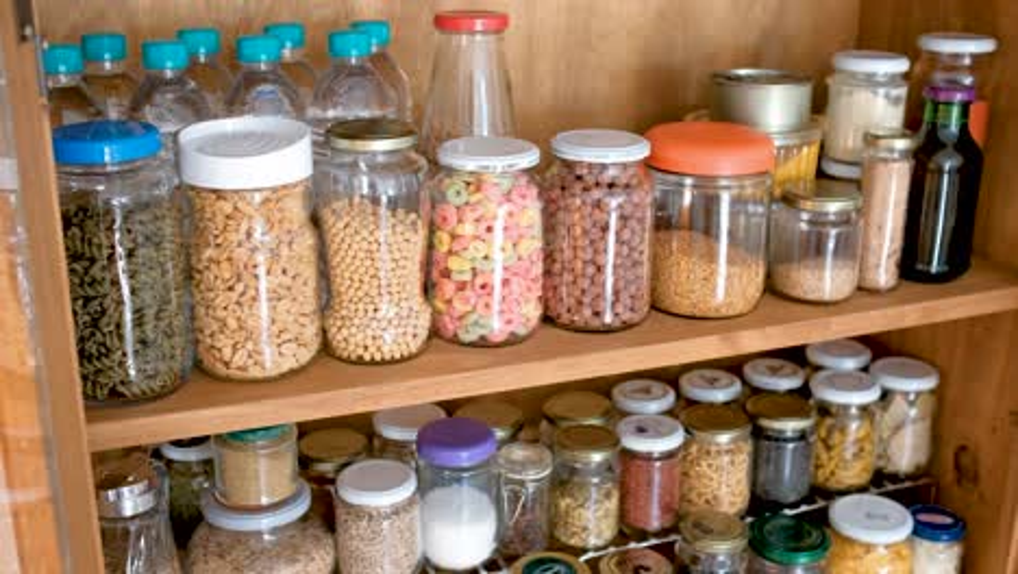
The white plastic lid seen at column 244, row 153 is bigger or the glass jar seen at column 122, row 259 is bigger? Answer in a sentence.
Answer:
In reality, between the white plastic lid seen at column 244, row 153 and the glass jar seen at column 122, row 259, the bigger object is the glass jar.
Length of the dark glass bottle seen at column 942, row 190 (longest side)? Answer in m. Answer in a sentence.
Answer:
Along its longest axis, the dark glass bottle seen at column 942, row 190 measures 0.16 metres.
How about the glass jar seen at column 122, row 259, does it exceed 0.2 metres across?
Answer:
no
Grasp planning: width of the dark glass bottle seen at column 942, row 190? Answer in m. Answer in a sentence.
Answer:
Width-wise, the dark glass bottle seen at column 942, row 190 comes in at 0.05 metres.
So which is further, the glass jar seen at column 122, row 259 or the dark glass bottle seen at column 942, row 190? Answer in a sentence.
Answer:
Out of the glass jar seen at column 122, row 259 and the dark glass bottle seen at column 942, row 190, the one further from the camera is the dark glass bottle.
